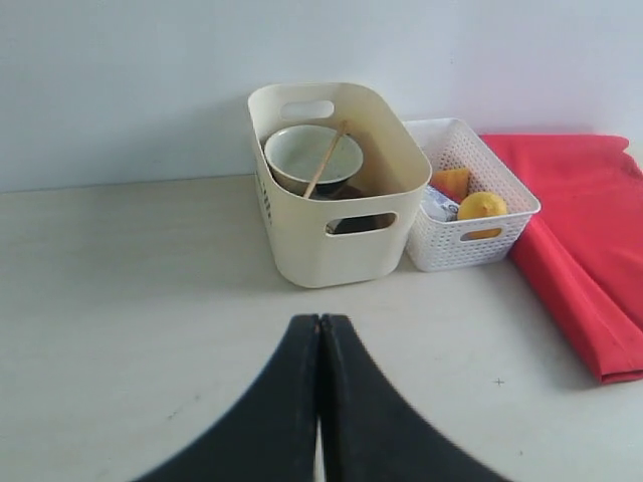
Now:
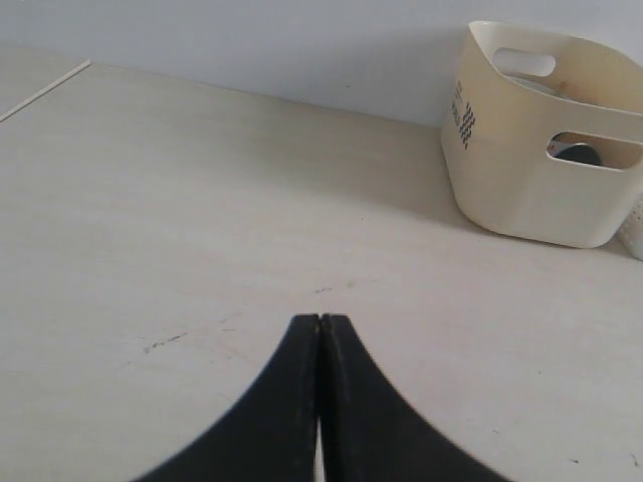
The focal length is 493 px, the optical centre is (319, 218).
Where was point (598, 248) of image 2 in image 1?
[391, 273]
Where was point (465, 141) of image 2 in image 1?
[269, 217]
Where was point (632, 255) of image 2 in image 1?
[417, 269]
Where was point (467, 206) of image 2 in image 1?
[285, 271]
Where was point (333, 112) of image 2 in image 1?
[153, 187]
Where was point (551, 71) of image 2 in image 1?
[332, 112]
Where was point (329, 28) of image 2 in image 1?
[122, 118]
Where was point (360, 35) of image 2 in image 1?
[155, 118]
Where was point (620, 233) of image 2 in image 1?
[407, 251]
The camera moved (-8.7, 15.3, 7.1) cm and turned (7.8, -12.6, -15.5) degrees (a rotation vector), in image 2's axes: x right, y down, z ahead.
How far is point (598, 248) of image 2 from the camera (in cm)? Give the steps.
Same point in image 1: (391, 273)
Lens distortion: small
With the camera's turn undone = (391, 273) rotated by (-7.8, 12.6, 15.5) degrees = (481, 381)
Disparity in y = 381 − 248 = 133 px
Pixels from centre = 381 − 218 = 163 px
Depth = (focal length × move down − pixels from centre × move ahead) / disparity = (493 × 15.3 − 163 × 7.1) / 133 = (7542.9 − 1157.3) / 133 = 6385.6 / 133 = 48.0 cm
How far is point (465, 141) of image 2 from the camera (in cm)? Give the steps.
Same point in image 1: (269, 217)
Lens distortion: small
With the camera's turn undone = (269, 217) rotated by (-7.8, 12.6, 15.5) degrees = (370, 285)
Disparity in y = 285 − 141 = 144 px
Pixels from centre = 285 − 218 = 67 px
Depth = (focal length × move down − pixels from centre × move ahead) / disparity = (493 × 15.3 − 67 × 7.1) / 144 = (7542.9 − 475.7) / 144 = 7067.2 / 144 = 49.1 cm
